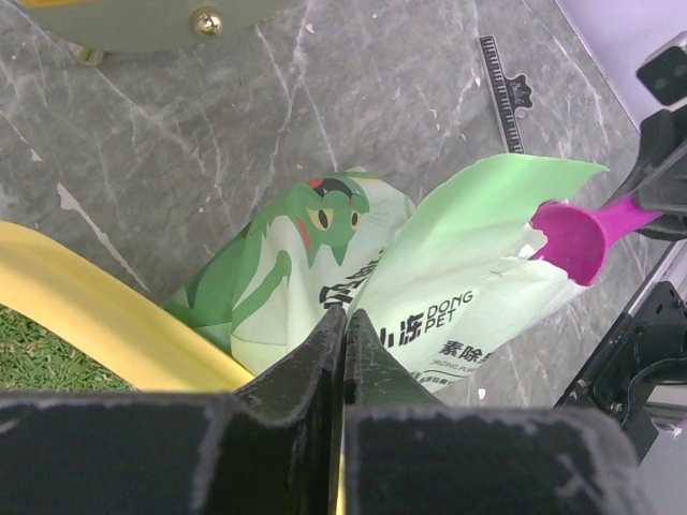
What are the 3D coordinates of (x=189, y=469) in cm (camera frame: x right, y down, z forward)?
(-1.0, 1.4, 3.2)

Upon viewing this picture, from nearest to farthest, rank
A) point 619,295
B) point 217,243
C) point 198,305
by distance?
point 198,305
point 217,243
point 619,295

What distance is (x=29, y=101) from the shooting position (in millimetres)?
347

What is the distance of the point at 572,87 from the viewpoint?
570mm

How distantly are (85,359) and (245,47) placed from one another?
287mm

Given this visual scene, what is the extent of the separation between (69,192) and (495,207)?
31.4cm

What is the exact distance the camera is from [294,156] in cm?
41.5

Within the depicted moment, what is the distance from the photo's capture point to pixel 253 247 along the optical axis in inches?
11.52

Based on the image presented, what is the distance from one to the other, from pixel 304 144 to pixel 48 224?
20.8 cm

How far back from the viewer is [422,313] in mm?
191

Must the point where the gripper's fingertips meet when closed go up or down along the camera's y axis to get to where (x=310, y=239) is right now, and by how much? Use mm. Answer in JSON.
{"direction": "up", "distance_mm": 29}

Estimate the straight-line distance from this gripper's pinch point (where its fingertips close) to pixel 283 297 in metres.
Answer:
0.112

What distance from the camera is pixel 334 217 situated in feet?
0.970

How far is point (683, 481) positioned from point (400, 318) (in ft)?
1.831

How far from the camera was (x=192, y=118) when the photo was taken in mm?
388

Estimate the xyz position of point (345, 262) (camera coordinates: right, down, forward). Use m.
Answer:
(0.001, 0.003, 0.280)

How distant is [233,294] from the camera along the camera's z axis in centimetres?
29.6

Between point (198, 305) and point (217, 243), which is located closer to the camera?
point (198, 305)

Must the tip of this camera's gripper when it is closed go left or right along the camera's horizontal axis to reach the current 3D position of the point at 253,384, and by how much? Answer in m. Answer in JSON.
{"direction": "left", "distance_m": 0.018}

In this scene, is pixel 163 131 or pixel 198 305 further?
pixel 163 131

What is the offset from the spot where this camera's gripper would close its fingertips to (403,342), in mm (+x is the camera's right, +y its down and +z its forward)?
(23, 17, 43)

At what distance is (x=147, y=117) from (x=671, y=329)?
1.811ft

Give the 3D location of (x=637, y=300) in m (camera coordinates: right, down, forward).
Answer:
(0.358, 0.053, 0.541)

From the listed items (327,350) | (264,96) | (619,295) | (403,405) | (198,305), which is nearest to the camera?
(403,405)

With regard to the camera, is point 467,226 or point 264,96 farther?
point 264,96

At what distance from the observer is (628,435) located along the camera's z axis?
1.615 ft

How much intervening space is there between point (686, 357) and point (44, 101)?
610 millimetres
